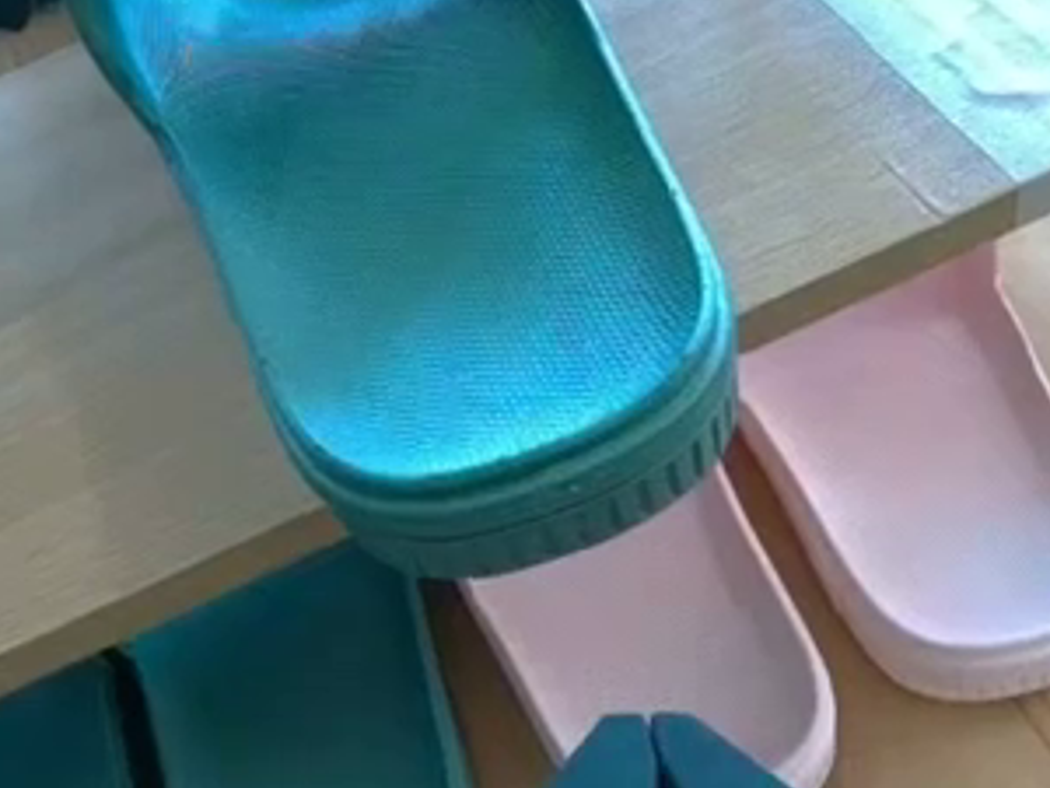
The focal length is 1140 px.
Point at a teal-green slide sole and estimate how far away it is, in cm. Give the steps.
Position in the image: (369, 75)
Endpoints: (228, 291), (629, 92)
Size in the image = √((629 - 228)² + (291 - 92)²) = 448 px
Real size ≈ 8.4 cm
Depth = focal length × real size / size in the image = 1140 × 8.4 / 448 = 21.4 cm
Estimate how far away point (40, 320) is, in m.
0.257
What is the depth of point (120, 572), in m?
0.211
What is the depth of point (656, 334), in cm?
18.0
